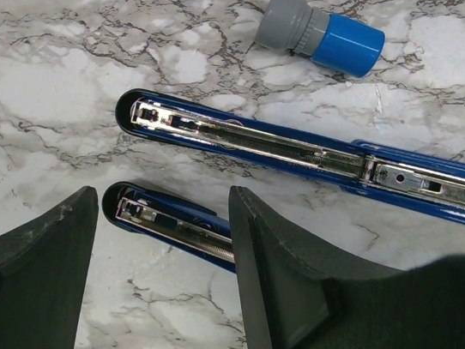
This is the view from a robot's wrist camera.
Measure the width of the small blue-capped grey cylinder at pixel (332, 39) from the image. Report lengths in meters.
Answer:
0.025 m
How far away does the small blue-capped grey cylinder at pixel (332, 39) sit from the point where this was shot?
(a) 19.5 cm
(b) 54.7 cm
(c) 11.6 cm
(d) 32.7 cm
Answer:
(a) 19.5 cm
